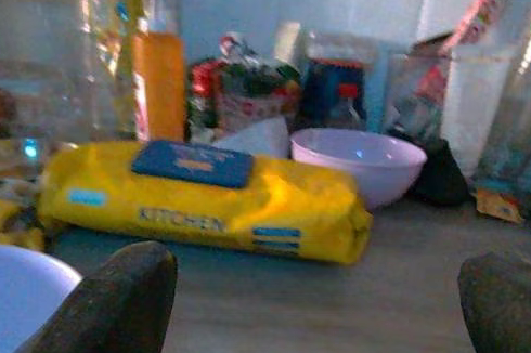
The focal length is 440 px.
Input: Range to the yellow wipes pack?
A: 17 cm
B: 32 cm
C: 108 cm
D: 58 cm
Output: B
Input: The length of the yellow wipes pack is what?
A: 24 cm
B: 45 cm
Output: A
